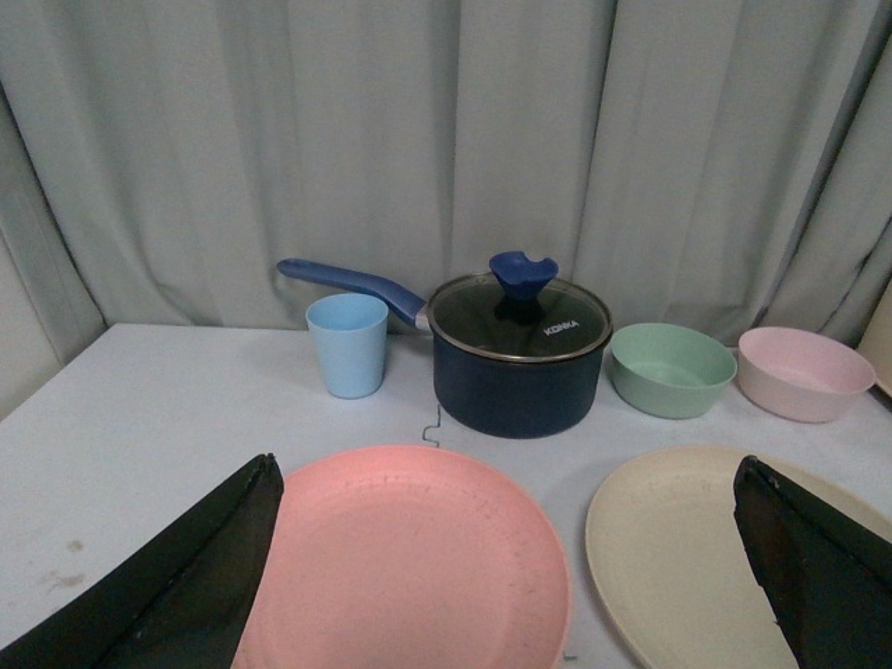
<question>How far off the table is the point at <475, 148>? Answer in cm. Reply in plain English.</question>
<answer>The point at <475, 148> is 22.6 centimeters above the table.</answer>
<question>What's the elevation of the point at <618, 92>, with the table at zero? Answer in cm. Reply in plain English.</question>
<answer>Measured up from the table, the point at <618, 92> is at 27.7 centimeters.</answer>
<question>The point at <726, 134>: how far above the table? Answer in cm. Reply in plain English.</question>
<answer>The point at <726, 134> is 24.1 centimeters above the table.</answer>
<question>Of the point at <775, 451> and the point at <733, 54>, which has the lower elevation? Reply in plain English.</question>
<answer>The one that's lower is the point at <775, 451>.</answer>
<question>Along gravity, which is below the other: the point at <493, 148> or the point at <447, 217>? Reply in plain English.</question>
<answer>The one that's lower is the point at <447, 217>.</answer>
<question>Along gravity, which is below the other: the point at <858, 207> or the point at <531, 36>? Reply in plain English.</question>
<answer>Of the point at <858, 207> and the point at <531, 36>, the point at <858, 207> is lower.</answer>
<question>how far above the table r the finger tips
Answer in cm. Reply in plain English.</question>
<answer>The tool tip's height over the table is 26.8 centimeters.</answer>
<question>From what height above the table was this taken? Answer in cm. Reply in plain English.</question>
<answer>The lens's height over the table is 33.9 centimeters.</answer>
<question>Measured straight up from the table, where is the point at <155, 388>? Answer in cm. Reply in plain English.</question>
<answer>Measured up from the table, the point at <155, 388> is at 0.0 centimeters.</answer>
